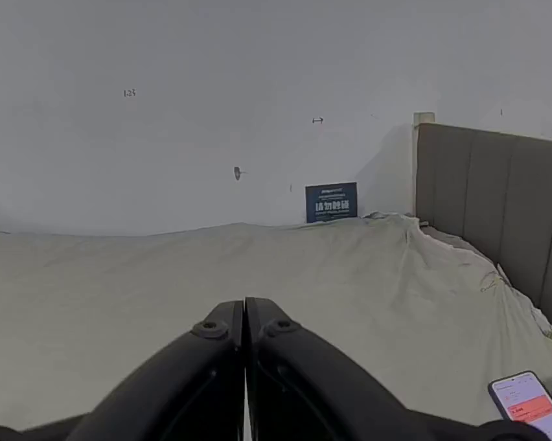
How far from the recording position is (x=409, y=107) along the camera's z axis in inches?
46.04

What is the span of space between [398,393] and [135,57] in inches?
44.62

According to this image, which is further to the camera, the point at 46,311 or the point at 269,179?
the point at 269,179

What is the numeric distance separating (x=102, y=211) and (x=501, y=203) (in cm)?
118.1

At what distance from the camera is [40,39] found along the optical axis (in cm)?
97.9

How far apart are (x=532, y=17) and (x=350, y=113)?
0.914 m

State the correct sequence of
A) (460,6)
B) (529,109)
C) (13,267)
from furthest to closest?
1. (529,109)
2. (460,6)
3. (13,267)

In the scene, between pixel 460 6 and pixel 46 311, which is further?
pixel 460 6

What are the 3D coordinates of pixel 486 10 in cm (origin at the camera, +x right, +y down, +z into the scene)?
(81.1, -73.7, 107.6)

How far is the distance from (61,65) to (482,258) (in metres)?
1.335

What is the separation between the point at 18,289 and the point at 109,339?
0.337 meters

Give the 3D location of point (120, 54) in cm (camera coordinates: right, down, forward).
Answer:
(-50.4, -52.1, 103.0)

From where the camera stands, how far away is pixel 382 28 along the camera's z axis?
1.078 meters

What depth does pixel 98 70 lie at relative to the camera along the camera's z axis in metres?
1.039

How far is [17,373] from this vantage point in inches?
18.77

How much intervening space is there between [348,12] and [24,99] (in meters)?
1.169

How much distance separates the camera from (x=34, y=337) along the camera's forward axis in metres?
0.574

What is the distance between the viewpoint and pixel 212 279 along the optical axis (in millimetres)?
845

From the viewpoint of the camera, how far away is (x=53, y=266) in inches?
34.54

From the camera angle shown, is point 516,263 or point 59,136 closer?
point 516,263

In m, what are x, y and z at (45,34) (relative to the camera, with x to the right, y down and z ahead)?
(-0.796, -0.603, 0.976)

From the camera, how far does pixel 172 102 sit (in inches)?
43.17

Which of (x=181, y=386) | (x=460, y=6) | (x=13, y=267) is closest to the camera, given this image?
(x=181, y=386)
